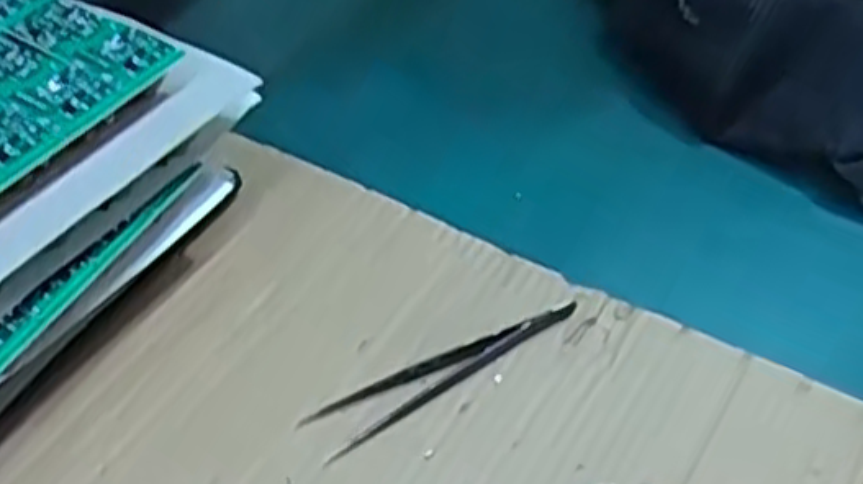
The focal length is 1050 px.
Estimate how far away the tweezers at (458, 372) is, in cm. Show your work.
Edges: (327, 460), (573, 312)
True size across the line of sight ~ 12.1 cm
Apparent size = sqrt((573 - 327)**2 + (460 - 312)**2) = 287 px
Distance from the camera = focal length * true size / apparent size = 1050 * 12.1 / 287 = 44.3 cm
